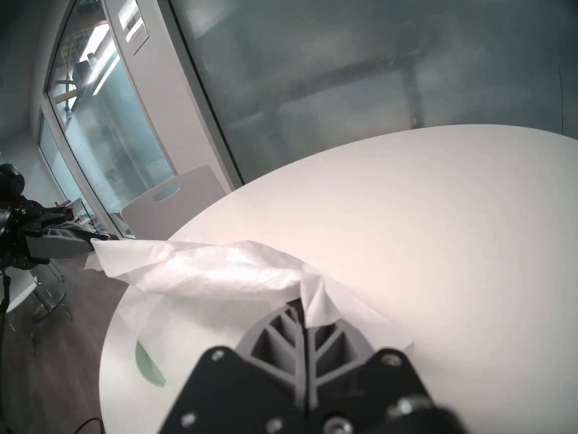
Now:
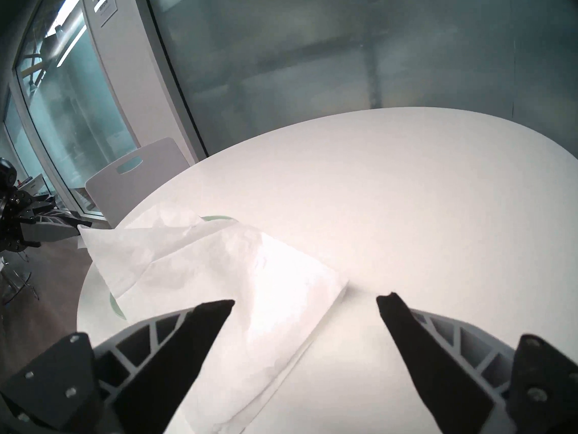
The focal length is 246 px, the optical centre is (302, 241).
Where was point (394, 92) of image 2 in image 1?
[431, 112]
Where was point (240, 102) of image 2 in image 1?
[274, 130]
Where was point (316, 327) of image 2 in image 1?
hidden
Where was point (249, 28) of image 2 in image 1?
[280, 55]
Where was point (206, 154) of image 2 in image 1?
[242, 181]
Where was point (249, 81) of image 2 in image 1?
[282, 108]
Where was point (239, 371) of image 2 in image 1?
out of view
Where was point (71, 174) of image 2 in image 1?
[111, 199]
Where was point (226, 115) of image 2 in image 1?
[260, 143]
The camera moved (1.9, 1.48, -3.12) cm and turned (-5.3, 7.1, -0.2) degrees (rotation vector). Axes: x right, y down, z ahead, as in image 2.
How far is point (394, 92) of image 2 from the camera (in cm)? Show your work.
Match in image 1: (431, 112)
Lens distortion: too large to triangulate
Depth ≈ 79.4 cm
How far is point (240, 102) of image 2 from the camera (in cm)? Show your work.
Match in image 1: (274, 130)
Lens distortion: small
Corrected for the turn = (274, 130) rotated by (5.3, -7.1, 0.2) degrees = (241, 98)
Parallax in y = 98 - 102 = -4 px, too small to triangulate
Depth ≈ 109.1 cm
